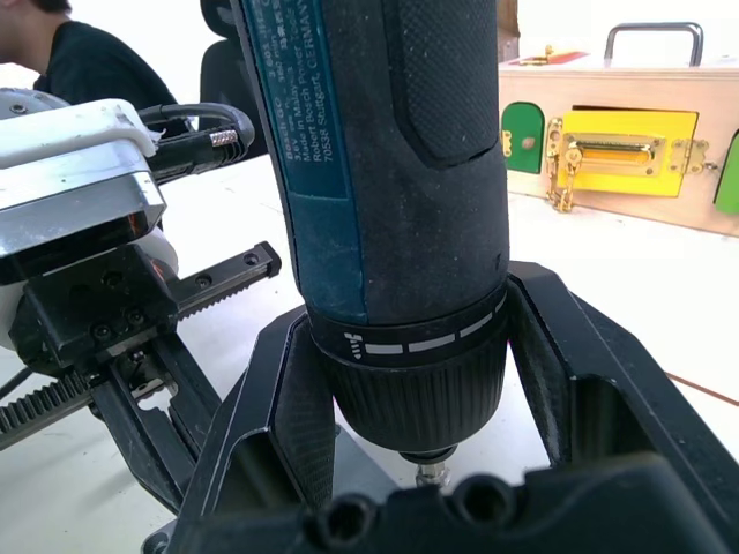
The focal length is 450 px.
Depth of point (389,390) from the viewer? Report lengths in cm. 7.7 centimetres
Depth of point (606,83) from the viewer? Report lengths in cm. 34.2 centimetres
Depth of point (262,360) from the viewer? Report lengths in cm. 7.2 centimetres
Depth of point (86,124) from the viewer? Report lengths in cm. 9.4 centimetres
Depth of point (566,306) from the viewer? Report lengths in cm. 7.1 centimetres
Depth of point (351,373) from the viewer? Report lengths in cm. 7.7 centimetres
